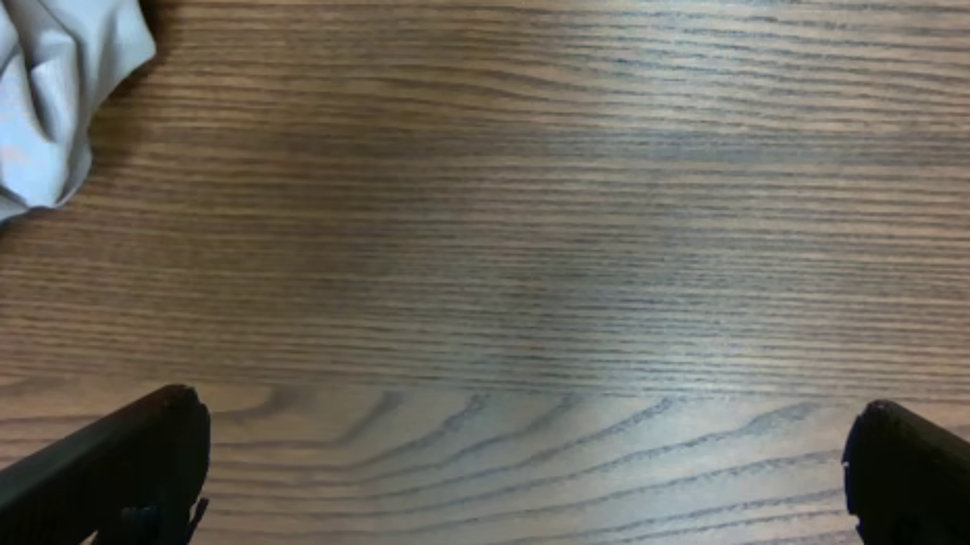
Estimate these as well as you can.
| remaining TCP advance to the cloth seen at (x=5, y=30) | 7.9 centimetres |
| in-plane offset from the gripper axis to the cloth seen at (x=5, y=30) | Left by 11.8 centimetres, up by 3.8 centimetres |
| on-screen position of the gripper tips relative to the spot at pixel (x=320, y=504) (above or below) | Above |
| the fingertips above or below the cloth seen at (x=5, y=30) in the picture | Below |
